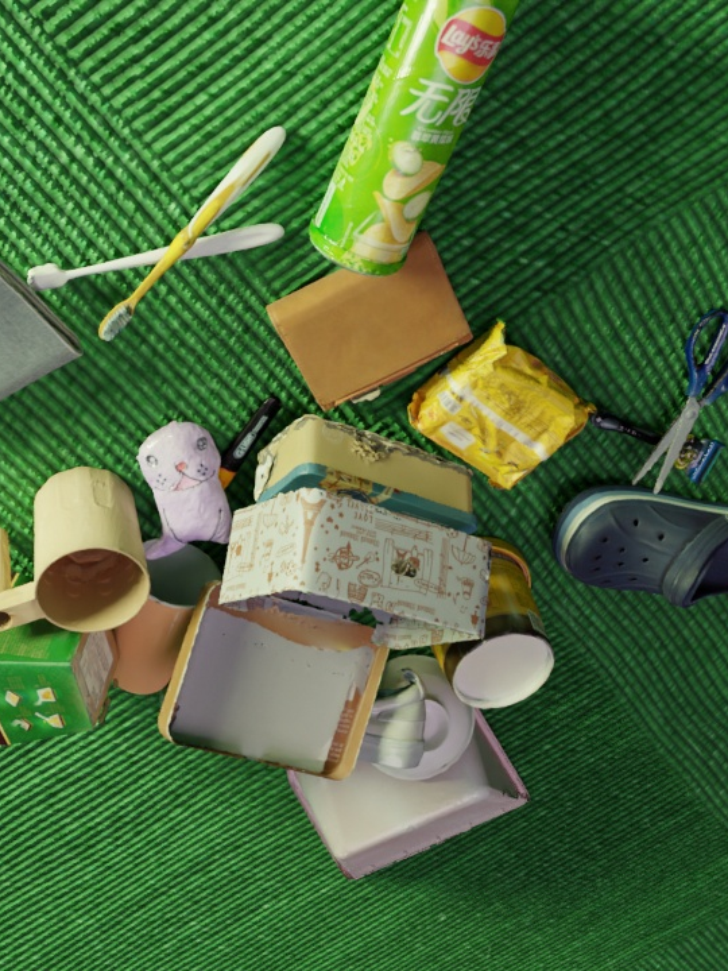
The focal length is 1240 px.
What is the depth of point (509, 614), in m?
1.041
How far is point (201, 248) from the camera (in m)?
0.853
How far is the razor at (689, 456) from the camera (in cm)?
107.0
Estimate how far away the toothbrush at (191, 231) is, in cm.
84.2
